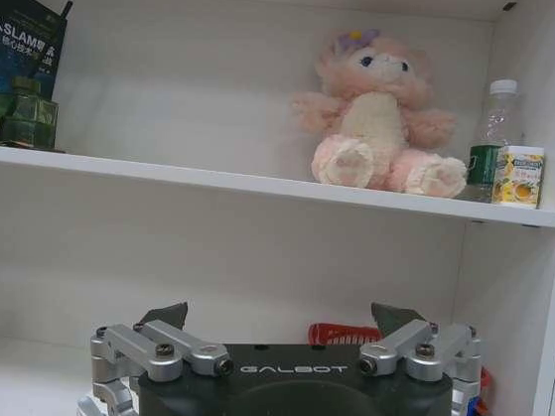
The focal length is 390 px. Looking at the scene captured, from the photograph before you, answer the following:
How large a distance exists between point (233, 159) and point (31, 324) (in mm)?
499

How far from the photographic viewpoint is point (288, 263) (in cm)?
69.9

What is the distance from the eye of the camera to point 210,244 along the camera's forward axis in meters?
0.702

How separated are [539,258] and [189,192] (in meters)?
0.538

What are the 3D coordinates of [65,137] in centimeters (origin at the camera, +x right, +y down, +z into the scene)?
(-39.5, -13.1, 70.6)

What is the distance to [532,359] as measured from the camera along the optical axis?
18.45 inches

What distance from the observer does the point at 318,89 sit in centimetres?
69.4

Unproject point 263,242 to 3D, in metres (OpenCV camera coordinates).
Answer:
(-0.025, 0.063, 0.699)

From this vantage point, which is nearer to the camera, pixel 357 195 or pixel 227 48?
pixel 357 195

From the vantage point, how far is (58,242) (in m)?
0.707

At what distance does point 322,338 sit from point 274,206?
0.247 m

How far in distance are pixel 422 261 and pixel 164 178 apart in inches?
18.71

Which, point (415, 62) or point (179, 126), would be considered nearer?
point (415, 62)

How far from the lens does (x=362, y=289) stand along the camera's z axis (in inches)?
27.42

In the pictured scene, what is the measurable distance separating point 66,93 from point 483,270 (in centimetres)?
78.1

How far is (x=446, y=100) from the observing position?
687 millimetres

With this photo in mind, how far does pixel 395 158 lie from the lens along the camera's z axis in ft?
1.822

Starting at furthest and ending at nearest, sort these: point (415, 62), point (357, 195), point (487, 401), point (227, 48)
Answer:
point (227, 48)
point (415, 62)
point (487, 401)
point (357, 195)

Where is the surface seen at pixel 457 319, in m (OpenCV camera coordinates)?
(0.311, 0.193, 0.675)

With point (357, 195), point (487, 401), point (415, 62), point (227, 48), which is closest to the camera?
point (357, 195)

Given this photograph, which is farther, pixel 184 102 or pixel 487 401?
pixel 184 102

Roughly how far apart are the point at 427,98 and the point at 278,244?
34.1 centimetres

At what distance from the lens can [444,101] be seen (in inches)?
27.07
